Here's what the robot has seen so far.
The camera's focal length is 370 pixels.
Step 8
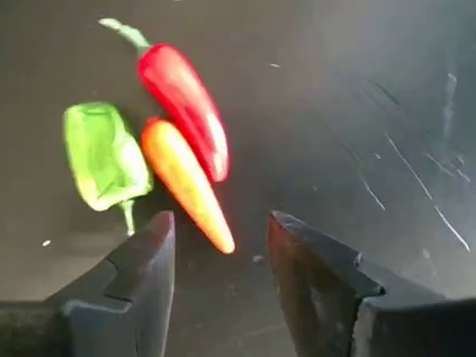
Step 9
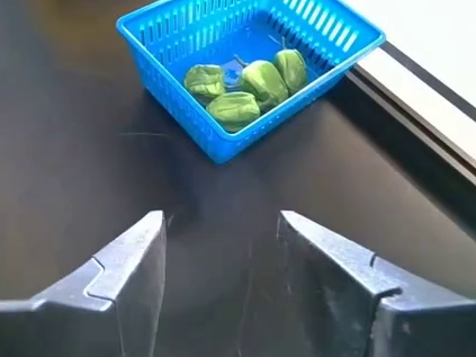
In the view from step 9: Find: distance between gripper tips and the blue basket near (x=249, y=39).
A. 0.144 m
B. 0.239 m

B. 0.239 m

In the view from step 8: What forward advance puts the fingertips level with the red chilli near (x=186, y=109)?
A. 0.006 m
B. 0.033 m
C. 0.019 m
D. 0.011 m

B. 0.033 m

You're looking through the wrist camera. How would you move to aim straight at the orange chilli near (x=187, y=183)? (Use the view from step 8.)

left by 0.013 m, up by 0.003 m

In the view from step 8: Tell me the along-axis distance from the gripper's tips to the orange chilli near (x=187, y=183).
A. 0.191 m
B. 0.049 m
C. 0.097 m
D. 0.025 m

D. 0.025 m

